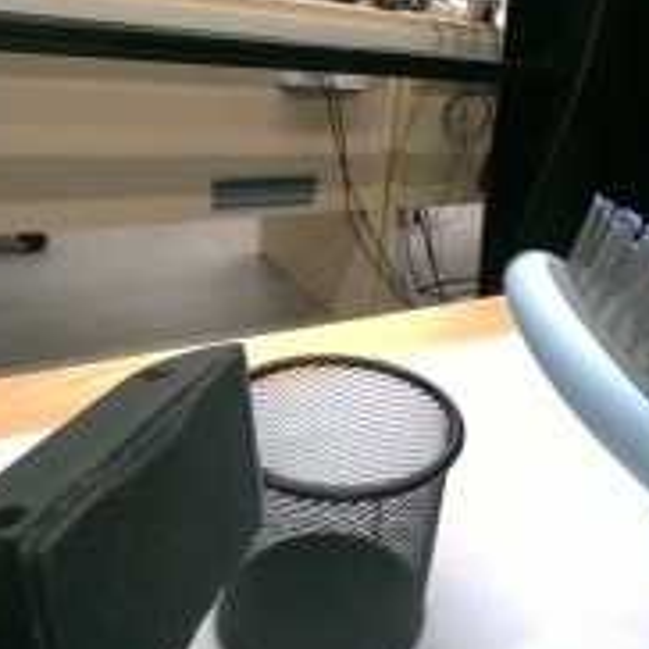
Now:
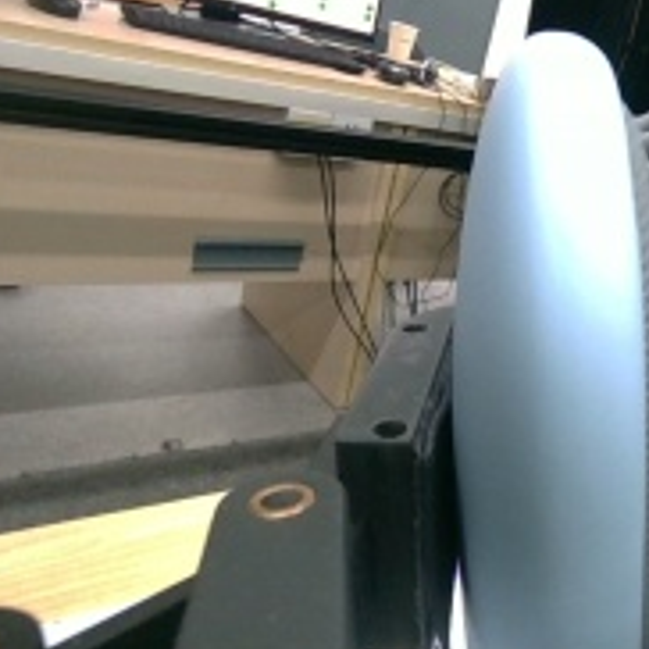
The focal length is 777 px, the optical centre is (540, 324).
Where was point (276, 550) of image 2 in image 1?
on the gripper
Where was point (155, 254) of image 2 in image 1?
[175, 194]
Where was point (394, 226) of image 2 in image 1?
[401, 153]
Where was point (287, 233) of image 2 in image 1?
[299, 166]
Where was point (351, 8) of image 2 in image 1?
out of view
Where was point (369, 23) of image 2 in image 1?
out of view
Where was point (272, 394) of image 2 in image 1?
[300, 328]
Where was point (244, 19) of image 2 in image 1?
out of view
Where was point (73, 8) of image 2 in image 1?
out of view
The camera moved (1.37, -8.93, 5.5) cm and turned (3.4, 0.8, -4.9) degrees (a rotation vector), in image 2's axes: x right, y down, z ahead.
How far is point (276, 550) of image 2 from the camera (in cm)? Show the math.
In image 1: it moves with the camera, so can't triangulate
Estimated depth: about 6.4 cm
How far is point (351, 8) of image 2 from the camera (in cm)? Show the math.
In image 1: out of view, so can't triangulate
Estimated depth: about 167.0 cm
